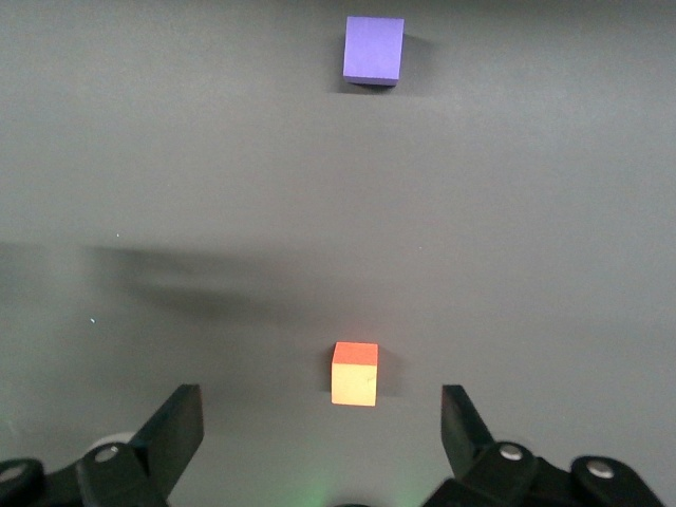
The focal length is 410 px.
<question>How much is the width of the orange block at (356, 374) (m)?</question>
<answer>0.063 meters</answer>
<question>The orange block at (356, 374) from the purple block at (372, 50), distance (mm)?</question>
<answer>391 millimeters</answer>
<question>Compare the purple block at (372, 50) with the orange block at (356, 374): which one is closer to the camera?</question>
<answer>The purple block</answer>
